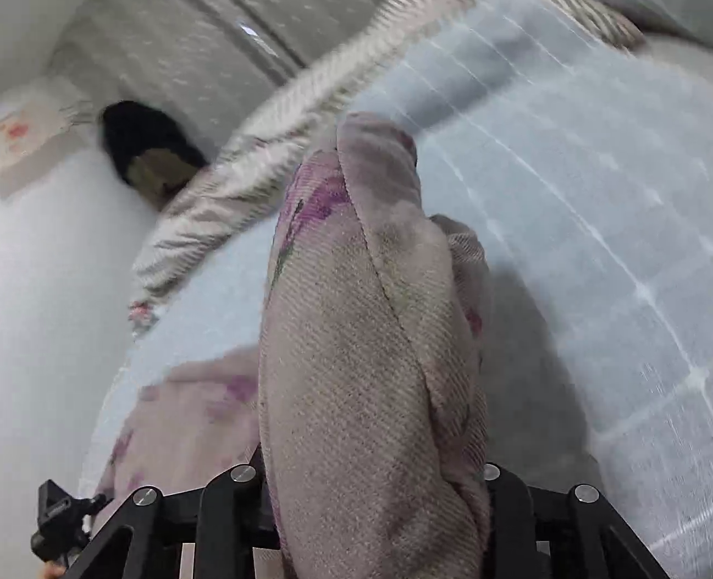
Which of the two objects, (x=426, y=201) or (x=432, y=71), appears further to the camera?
(x=432, y=71)

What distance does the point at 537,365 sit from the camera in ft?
0.620

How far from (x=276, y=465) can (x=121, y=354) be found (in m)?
1.947

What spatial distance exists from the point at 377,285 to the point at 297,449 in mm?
42

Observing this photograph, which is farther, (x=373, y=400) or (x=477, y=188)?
(x=477, y=188)

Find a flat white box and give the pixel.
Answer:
(17,138)

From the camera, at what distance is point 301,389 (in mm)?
72

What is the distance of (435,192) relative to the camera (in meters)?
0.409

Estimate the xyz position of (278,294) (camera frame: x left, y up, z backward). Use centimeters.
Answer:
(2.1, -0.1, -9.0)

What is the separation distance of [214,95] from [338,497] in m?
2.446

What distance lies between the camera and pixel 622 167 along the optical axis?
0.762 ft

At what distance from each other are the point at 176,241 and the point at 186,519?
1013mm

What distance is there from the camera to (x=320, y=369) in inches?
2.86

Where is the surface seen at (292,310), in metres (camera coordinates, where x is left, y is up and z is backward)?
(0.016, -0.005, -0.084)

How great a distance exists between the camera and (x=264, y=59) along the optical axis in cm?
172.4

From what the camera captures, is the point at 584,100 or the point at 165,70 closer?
the point at 584,100

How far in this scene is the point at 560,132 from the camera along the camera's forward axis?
32.1 cm

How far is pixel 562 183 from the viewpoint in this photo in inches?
10.74
